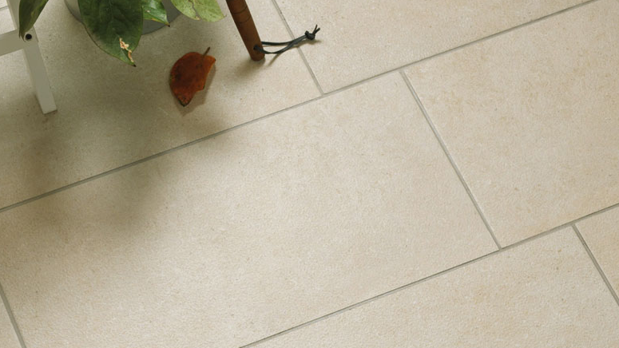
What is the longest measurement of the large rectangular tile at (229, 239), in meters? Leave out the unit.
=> 0.64
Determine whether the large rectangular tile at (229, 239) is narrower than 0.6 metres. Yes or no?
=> yes
